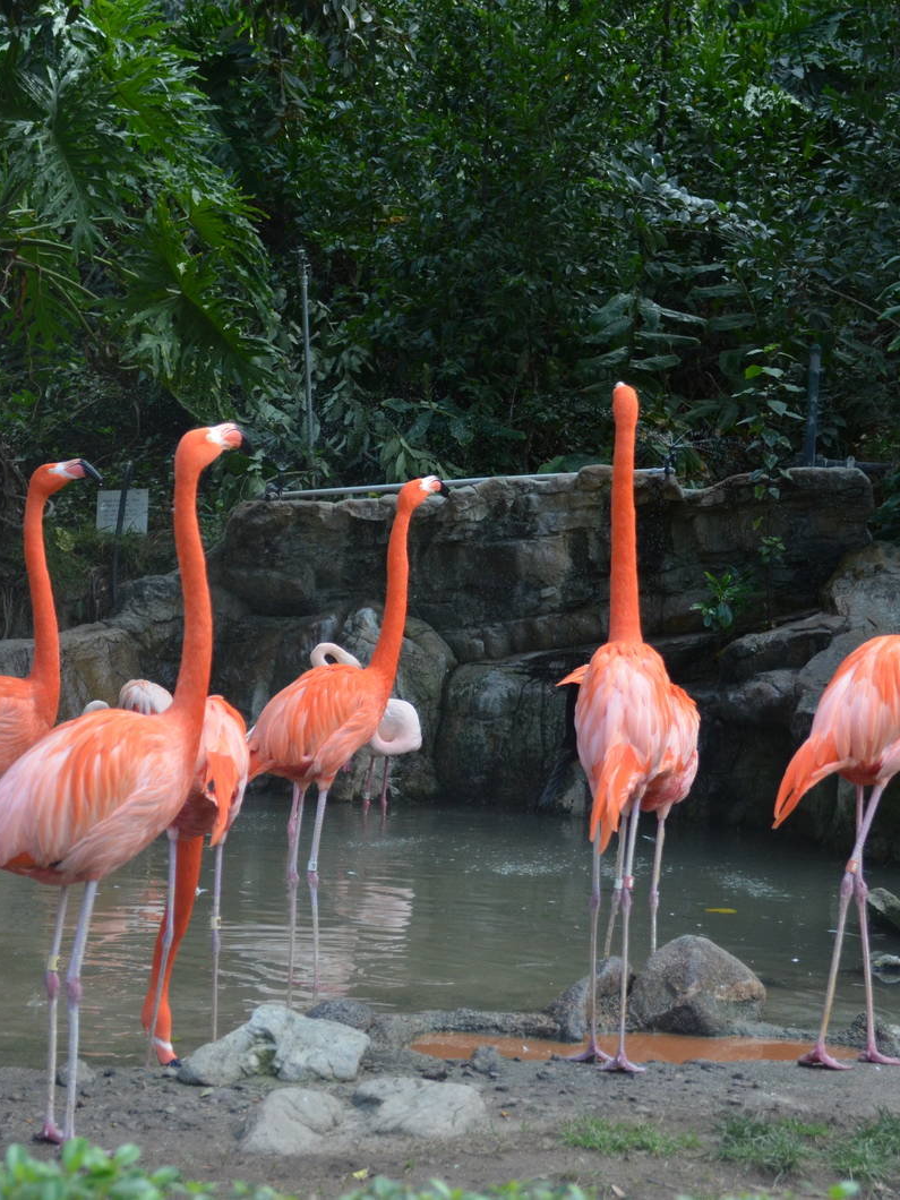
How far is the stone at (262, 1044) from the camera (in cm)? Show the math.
Endpoints: (180, 1061), (364, 1054)
Real span: about 35.4 cm
Span in pixels = sqrt((364 - 180)^2 + (1061 - 1054)^2) = 184 px
Focal length: about 2860 px
Depth = focal length * real span / span in pixels = 2860 * 35.4 / 184 = 550.2 cm
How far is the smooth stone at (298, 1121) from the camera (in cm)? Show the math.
Endpoints: (248, 1127), (357, 1127)
Real span: about 20.2 cm
Span in pixels = 357 - 248 = 109 px
Depth = focal length * real span / span in pixels = 2860 * 20.2 / 109 = 530.0 cm
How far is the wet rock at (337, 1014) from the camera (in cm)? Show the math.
Endpoints: (311, 1007), (375, 1024)
Real span: about 13.7 cm
Span in pixels = sqrt((375 - 311)^2 + (1024 - 1007)^2) = 66 px
Depth = focal length * real span / span in pixels = 2860 * 13.7 / 66 = 593.7 cm
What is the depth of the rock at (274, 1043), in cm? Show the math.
Endpoints: (180, 1062), (364, 1055)
Real span: about 35.4 cm
Span in pixels = sqrt((364 - 180)^2 + (1062 - 1055)^2) = 184 px
Depth = focal length * real span / span in pixels = 2860 * 35.4 / 184 = 550.2 cm
